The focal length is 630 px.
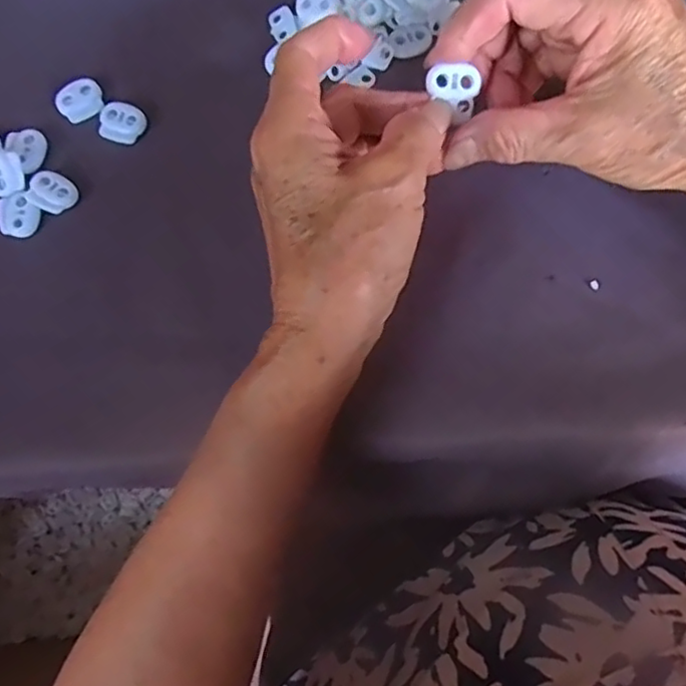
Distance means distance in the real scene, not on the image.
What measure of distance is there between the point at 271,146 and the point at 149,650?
0.185m

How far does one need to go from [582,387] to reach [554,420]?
0.069 feet

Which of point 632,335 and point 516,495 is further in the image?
point 516,495

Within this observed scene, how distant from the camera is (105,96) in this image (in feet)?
1.024

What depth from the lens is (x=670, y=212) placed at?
0.292 meters

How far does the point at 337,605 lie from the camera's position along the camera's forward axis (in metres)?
0.360

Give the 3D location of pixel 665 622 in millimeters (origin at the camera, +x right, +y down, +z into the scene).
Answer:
(128, 111, 250)

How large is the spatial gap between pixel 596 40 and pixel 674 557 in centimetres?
21.7

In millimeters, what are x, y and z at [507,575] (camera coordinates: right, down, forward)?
(77, 108, 294)

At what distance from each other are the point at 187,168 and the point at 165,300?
69 millimetres

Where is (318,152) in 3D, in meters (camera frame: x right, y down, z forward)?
(-0.009, -0.069, 0.228)

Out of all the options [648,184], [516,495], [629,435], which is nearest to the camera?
[648,184]

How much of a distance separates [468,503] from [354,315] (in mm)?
154

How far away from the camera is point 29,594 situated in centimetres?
75.4

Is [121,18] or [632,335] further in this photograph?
[121,18]

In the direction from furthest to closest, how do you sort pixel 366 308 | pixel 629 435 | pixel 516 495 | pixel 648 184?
pixel 516 495, pixel 629 435, pixel 648 184, pixel 366 308

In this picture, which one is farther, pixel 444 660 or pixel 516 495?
pixel 516 495

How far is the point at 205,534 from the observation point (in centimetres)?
22.5

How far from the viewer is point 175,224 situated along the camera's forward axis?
303 millimetres

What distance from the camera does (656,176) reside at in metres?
0.246

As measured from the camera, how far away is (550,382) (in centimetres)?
27.9

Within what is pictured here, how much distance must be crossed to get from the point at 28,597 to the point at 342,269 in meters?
0.730

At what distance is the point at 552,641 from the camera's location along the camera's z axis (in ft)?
0.852
